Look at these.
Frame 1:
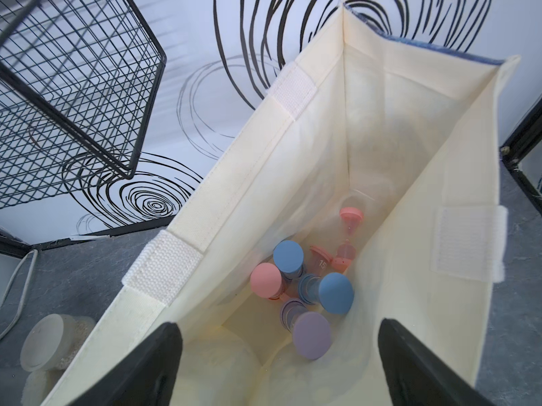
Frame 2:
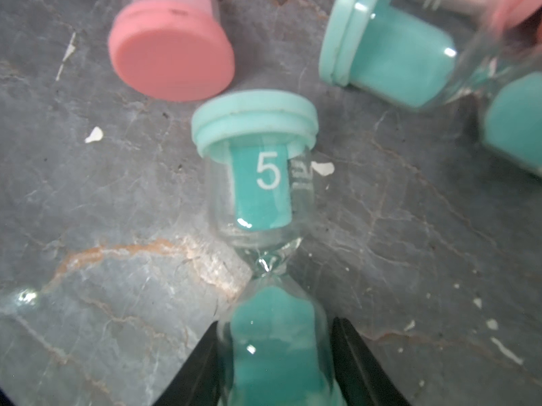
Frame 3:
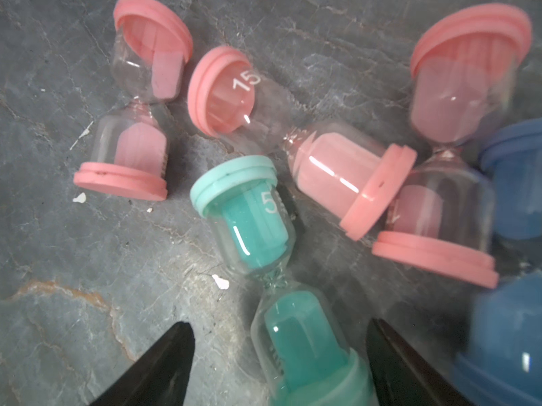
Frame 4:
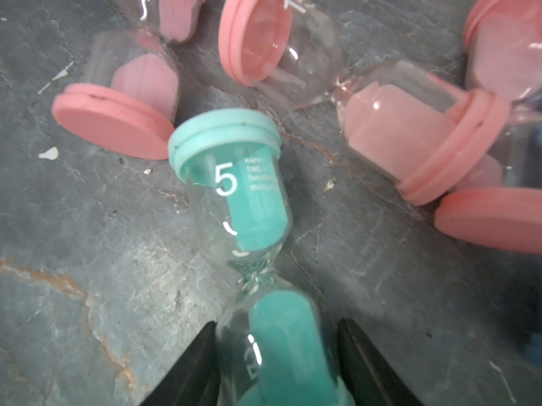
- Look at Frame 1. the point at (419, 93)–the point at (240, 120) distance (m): 0.268
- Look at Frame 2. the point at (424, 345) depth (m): 0.091
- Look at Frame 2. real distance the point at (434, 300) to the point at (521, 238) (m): 0.040
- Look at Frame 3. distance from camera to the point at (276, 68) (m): 0.147
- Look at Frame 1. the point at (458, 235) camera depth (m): 0.127
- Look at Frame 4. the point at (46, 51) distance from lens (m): 0.141
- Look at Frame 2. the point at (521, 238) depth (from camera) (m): 0.085
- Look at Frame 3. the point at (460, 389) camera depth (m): 0.083
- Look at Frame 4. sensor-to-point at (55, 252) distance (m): 0.116
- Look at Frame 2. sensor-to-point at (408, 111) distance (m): 0.093
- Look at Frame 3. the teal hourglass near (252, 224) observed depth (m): 0.101
